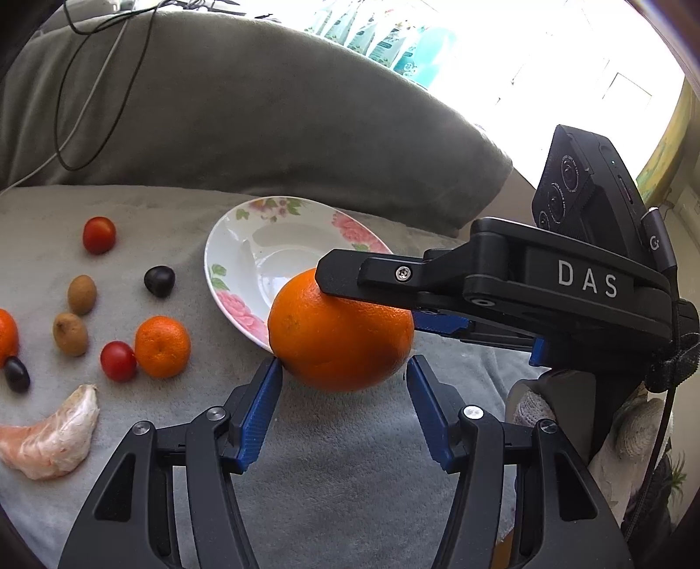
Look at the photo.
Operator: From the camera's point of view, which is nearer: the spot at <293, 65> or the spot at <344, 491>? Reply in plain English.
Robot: From the camera's viewpoint, the closer of the spot at <293, 65> and the spot at <344, 491> is the spot at <344, 491>.
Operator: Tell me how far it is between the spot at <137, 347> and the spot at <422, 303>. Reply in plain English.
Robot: The distance separating the spot at <137, 347> and the spot at <422, 303> is roughly 14.8 cm.
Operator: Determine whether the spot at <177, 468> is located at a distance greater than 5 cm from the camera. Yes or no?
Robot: yes
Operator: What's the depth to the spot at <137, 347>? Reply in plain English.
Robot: The estimated depth of the spot at <137, 347> from the camera is 11.6 cm.
